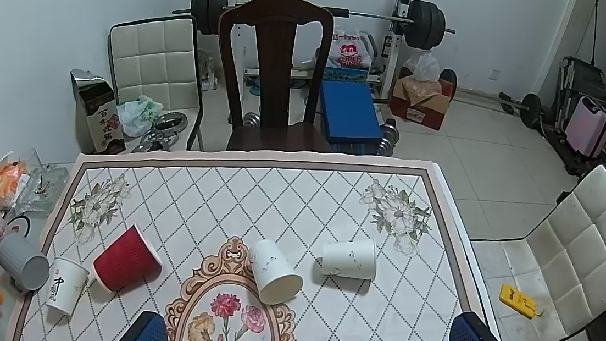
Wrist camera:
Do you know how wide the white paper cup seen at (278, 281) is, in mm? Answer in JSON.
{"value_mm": 60}
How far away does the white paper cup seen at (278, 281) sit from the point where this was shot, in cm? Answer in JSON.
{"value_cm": 51.4}
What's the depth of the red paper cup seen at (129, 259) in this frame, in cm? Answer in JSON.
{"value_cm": 50.5}
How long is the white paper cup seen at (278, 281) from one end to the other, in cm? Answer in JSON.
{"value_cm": 10.3}
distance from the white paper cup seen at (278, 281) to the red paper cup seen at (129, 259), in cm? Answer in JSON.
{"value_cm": 25.3}
